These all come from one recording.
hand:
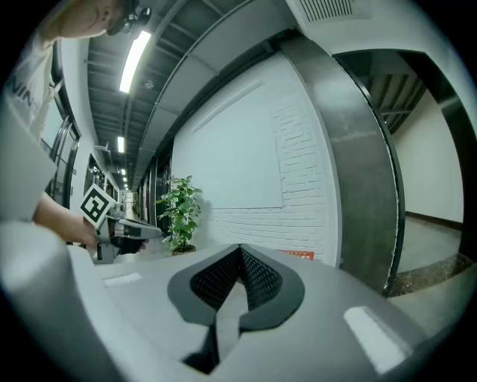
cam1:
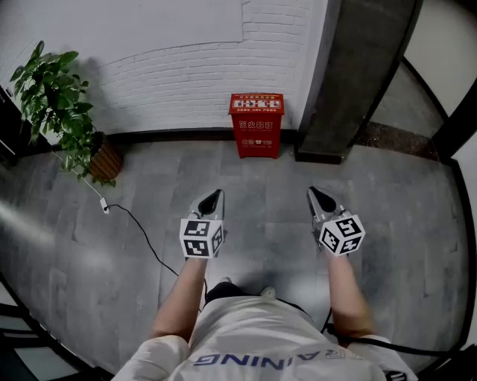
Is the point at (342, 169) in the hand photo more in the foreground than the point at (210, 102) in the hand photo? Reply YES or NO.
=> YES
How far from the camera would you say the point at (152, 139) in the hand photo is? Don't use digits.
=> Two hundred eighty-four centimetres
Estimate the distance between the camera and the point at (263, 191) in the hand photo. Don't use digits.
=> One hundred fourteen centimetres
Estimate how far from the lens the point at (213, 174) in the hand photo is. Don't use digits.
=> One hundred sixty-nine centimetres
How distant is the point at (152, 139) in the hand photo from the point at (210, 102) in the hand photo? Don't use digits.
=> Two hundred thirty centimetres
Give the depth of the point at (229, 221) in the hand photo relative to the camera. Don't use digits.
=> One hundred forty-four centimetres
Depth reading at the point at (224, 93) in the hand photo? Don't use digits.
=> One hundred sixty-seven centimetres
